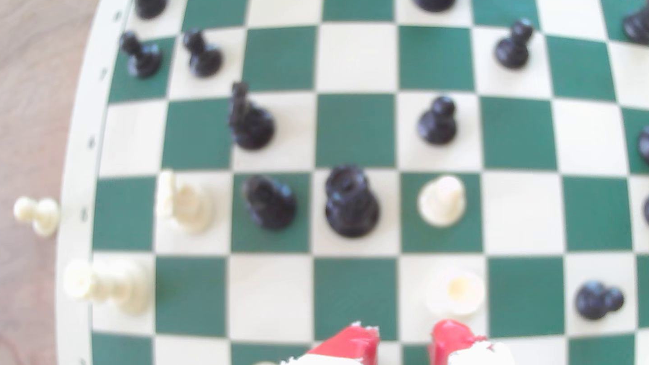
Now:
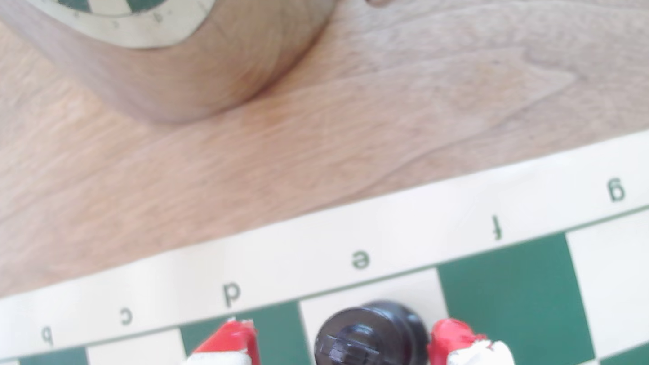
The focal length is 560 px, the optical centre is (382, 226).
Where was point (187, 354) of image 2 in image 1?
out of view
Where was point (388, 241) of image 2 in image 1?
out of view
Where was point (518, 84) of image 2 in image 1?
out of view
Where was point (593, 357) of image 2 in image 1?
[539, 29]
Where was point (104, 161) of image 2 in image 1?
out of view
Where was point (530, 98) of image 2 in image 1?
out of view
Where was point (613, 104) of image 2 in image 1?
out of view
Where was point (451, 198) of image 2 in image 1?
out of view
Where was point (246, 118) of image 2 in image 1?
out of view
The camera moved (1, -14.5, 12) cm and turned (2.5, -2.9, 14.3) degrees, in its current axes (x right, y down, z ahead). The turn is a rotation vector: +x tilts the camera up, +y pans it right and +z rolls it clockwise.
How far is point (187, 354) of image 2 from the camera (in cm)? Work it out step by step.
In image 1: out of view, so can't triangulate
Depth: about 15.0 cm
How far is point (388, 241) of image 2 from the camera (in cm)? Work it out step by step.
In image 1: out of view, so can't triangulate
Depth: about 15.2 cm
